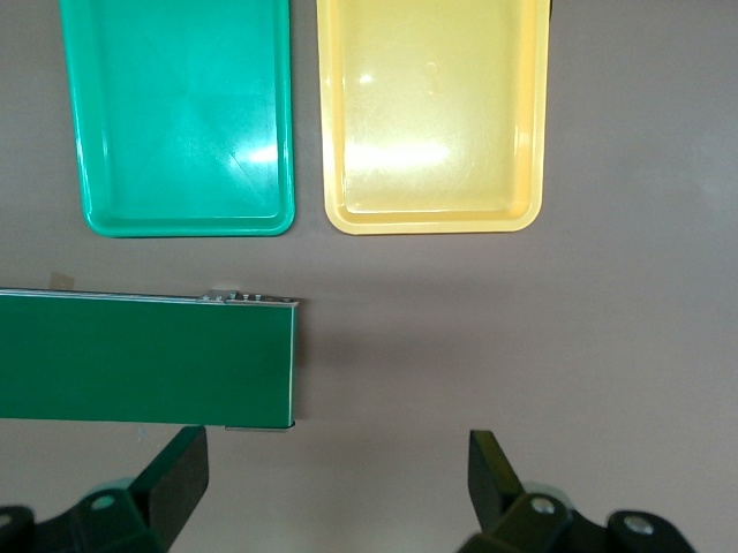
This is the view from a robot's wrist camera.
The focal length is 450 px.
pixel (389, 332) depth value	59 centimeters
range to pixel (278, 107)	54 centimeters
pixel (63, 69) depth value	52 centimeters
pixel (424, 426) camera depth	61 centimeters
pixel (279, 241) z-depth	57 centimeters
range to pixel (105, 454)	60 centimeters
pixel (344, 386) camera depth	60 centimeters
